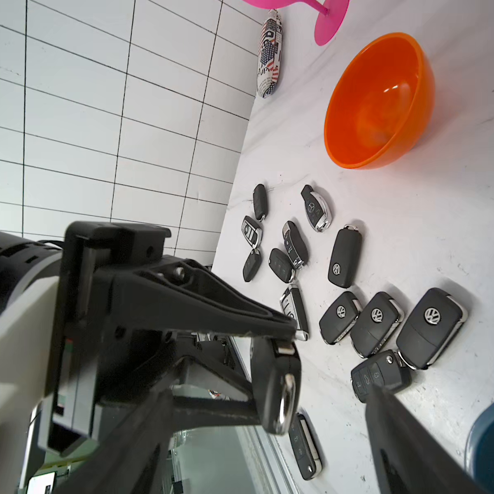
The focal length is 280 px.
gripper-frame in-plane fingertip move to the orange bowl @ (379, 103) = right: 11.8 cm / up: 8.4 cm
jaw tips to the orange bowl forward along the approach axis = 26.7 cm
the black flip car key lateral displacement from the jaws = right: 0.3 cm
